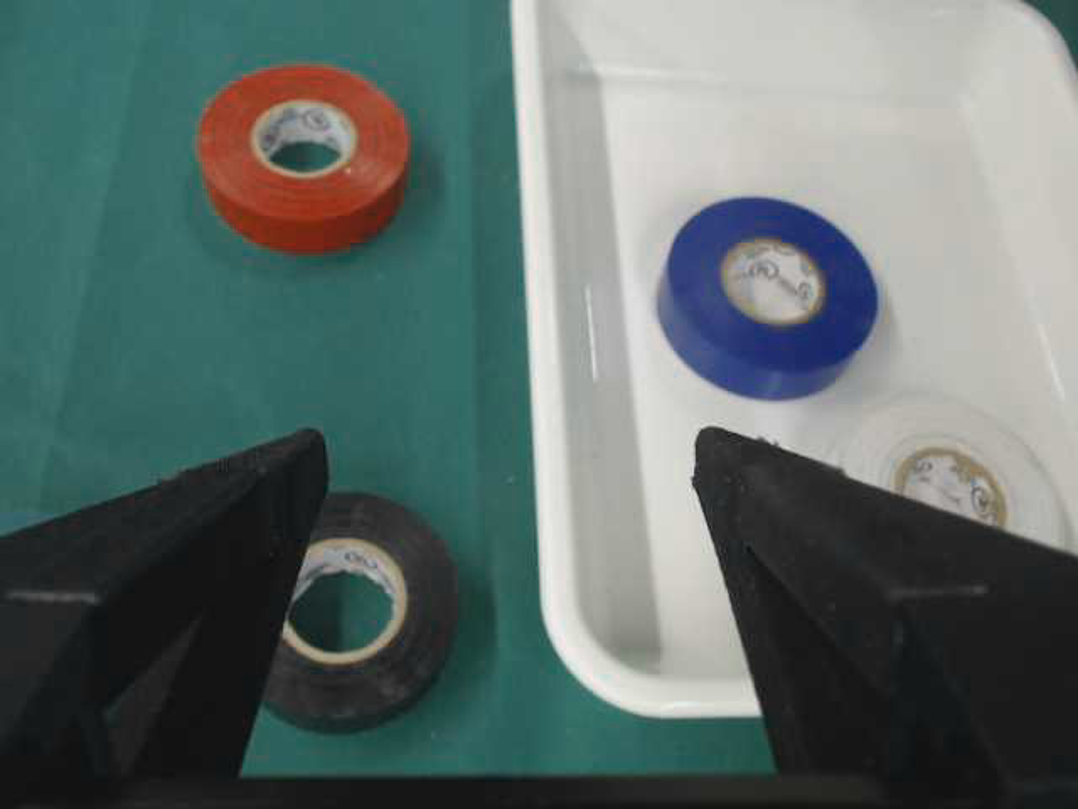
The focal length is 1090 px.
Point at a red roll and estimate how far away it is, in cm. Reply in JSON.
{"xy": [327, 209], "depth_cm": 36.3}
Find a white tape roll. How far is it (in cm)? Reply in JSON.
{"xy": [933, 450], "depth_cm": 34.6}
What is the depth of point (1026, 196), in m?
0.42
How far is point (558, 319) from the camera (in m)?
0.33
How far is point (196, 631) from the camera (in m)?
0.12
